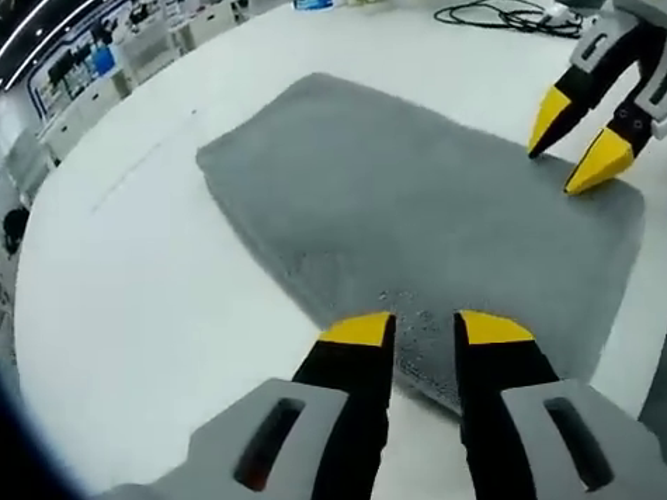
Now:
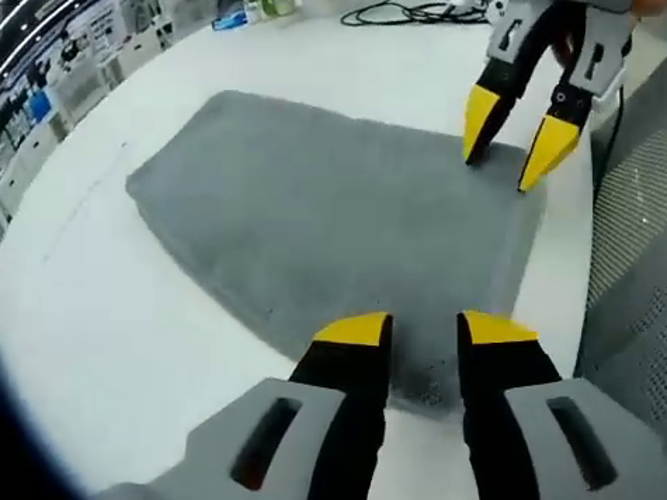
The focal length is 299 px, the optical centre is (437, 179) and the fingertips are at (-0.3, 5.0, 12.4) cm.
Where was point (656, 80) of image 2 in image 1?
out of view
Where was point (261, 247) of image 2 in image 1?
[326, 232]
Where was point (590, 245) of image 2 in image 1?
out of view
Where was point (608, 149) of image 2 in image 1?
out of view
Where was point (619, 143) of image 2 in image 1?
out of view
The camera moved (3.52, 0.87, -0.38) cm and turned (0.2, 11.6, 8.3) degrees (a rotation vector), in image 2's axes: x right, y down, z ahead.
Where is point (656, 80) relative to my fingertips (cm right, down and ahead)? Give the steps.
Same point in image 1: out of view, so can't triangulate
Estimated depth: about 20.4 cm
Right of the camera: about 19.6 cm
Down from the camera: about -8.9 cm
From the fingertips = (right, down, depth) - fingertips = (19.6, -8.9, 20.4) - (-0.3, 5.0, 12.4) = (19.9, -13.9, 8.0) cm
Between the fingers? no
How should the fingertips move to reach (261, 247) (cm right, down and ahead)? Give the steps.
Same point in image 1: (326, 232)
Lens distortion: too large to triangulate
Estimated depth: about 17.7 cm
Right of the camera: about -12.2 cm
Down from the camera: about 4.7 cm
From the fingertips = (right, down, depth) - fingertips = (-12.2, 4.7, 17.7) - (-0.3, 5.0, 12.4) = (-11.9, -0.3, 5.3) cm
Between the fingers? no
